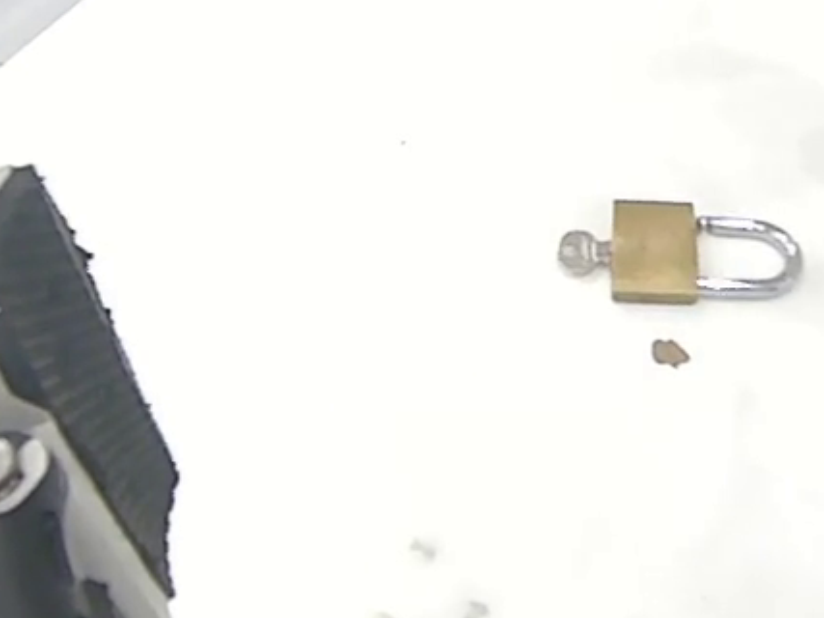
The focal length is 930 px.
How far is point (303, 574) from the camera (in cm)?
28.6
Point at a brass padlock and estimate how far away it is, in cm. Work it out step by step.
Pixel: (651, 255)
Edge pixels: (560, 252), (799, 252)
Apparent size = 799 - 560 = 239 px
Actual size: about 9.5 cm
Depth = focal length * actual size / apparent size = 930 * 9.5 / 239 = 37.0 cm
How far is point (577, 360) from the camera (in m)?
0.336
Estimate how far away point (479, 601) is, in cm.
28.0
